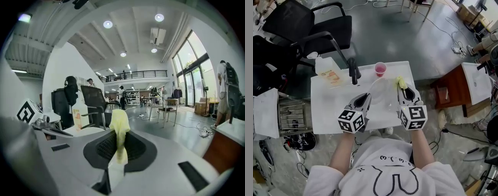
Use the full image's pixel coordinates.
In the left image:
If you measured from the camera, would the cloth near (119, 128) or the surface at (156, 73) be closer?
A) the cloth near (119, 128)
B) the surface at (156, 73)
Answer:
A
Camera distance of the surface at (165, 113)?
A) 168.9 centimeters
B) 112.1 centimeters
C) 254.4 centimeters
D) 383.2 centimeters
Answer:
B
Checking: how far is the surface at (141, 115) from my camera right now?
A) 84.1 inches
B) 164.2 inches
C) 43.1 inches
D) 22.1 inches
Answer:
A
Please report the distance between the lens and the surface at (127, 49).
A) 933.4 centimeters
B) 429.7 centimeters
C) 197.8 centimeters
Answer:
B
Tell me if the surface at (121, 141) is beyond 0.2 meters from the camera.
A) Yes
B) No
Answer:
B
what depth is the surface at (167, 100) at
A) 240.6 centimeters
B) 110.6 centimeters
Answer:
B
